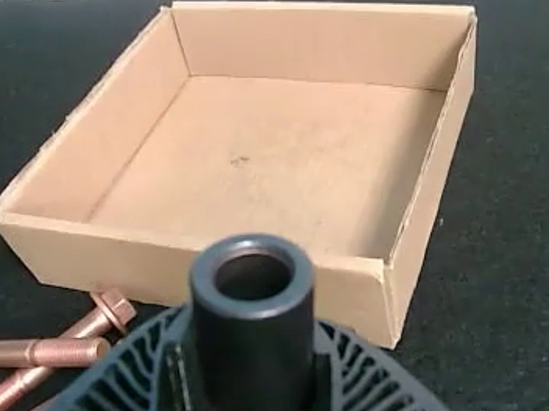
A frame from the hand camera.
A string stretched from the black sleeve near (251, 346) to the cardboard box near (265, 159) would measure two hundred twenty-one millimetres.
The range from the camera to the cardboard box near (265, 159) is three hundred twenty-six millimetres.
The range from the camera to the black sleeve near (251, 346) is one hundred nine millimetres.
The range from the camera to point (482, 246) is two hundred sixty-five millimetres.
The distance from the camera to point (256, 393) is one hundred sixteen millimetres.
From the look of it, point (150, 341) is one hundred twenty millimetres from the camera.
In this image, point (94, 35) is behind point (361, 150) by roughly one hundred thirty-three millimetres.
